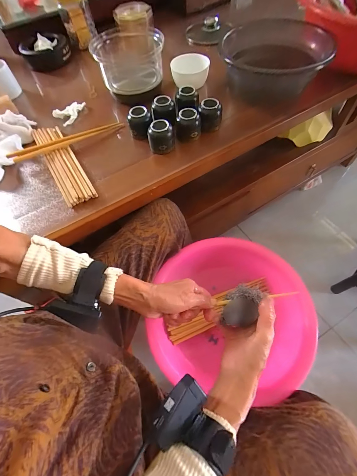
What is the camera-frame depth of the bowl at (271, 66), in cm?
54.3
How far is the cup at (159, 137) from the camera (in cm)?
48.0
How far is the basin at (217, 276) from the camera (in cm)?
49.6
